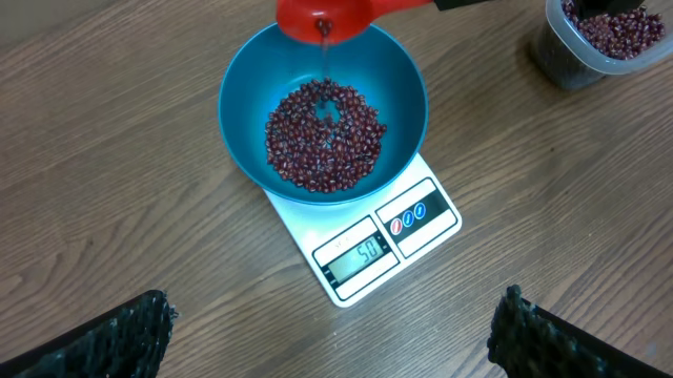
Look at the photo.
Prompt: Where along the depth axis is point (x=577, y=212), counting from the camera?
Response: 36.7 centimeters

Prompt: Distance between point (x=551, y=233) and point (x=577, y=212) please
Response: 4.0 centimeters

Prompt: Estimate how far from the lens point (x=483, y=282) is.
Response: 34.4 centimeters

